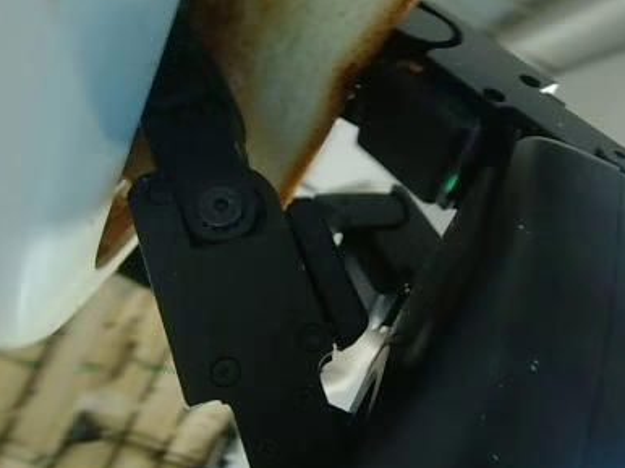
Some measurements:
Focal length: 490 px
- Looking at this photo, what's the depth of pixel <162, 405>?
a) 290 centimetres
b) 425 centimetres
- a)
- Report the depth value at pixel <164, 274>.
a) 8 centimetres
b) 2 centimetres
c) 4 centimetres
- a)
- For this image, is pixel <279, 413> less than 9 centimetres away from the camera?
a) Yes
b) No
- a)
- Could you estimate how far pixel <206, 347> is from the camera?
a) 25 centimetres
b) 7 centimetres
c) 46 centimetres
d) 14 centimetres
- b)
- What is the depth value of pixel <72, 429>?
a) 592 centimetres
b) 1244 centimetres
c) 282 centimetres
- c)
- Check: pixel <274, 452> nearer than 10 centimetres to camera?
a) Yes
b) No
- a)
